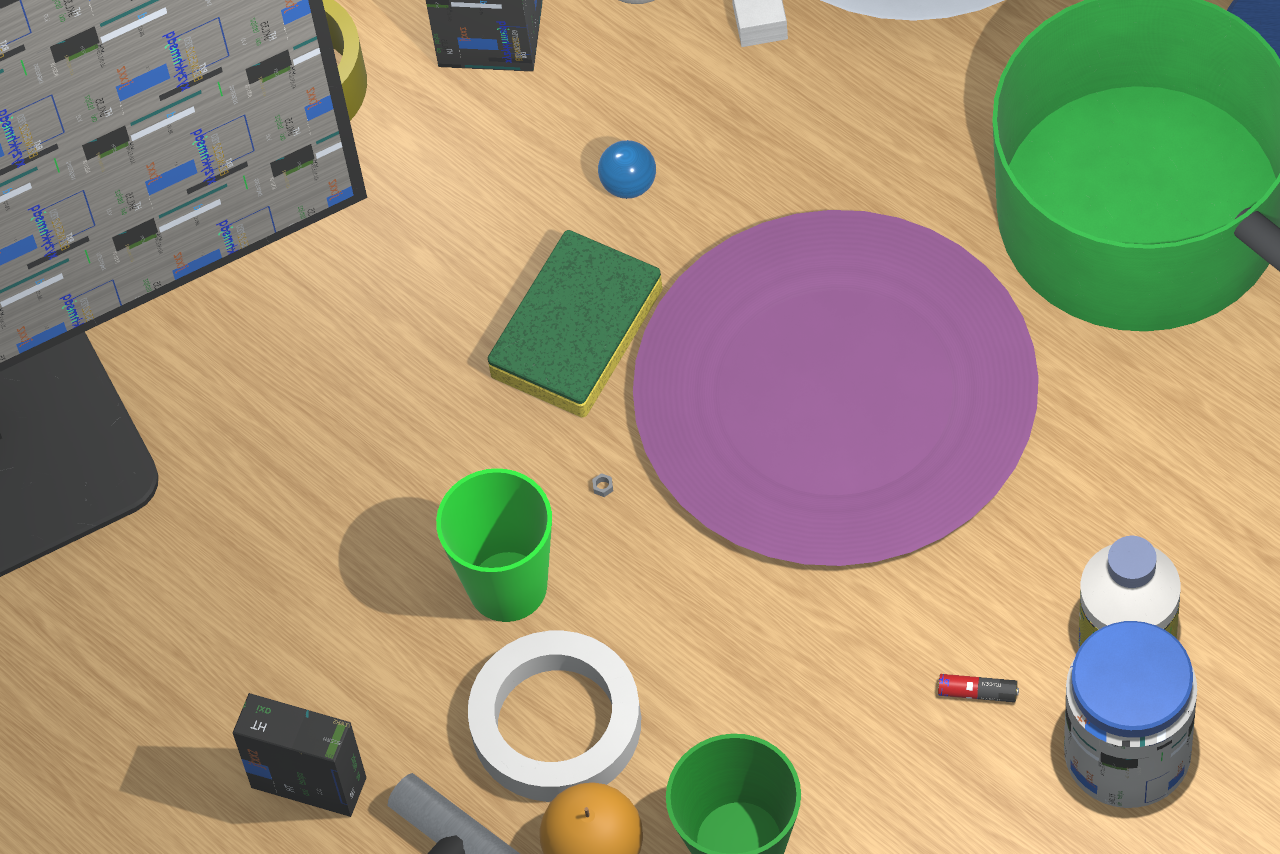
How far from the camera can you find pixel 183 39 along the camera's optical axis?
2.847m

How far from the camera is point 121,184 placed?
2.941 meters

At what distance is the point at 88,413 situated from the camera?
123.62 inches

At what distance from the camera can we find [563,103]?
3.243 m

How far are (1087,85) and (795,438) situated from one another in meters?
0.331

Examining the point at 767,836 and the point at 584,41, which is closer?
the point at 767,836

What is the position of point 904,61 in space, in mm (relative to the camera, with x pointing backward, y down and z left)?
(-3241, -253, -183)

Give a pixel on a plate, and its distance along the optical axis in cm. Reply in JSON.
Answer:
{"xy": [835, 387], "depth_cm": 311.8}

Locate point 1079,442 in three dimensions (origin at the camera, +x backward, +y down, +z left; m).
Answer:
(-3.091, 0.010, -0.291)

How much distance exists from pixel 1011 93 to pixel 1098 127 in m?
0.101

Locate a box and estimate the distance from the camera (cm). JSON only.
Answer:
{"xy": [300, 754], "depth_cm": 293.0}

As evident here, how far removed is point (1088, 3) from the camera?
3.118 meters

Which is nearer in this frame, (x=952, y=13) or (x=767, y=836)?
(x=767, y=836)

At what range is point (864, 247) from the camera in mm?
3159

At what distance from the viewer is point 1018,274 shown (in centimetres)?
315.5

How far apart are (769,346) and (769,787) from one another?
1.102ft

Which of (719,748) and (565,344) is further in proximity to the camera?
(565,344)

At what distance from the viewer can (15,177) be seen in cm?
287.9

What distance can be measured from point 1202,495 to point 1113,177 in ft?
0.812
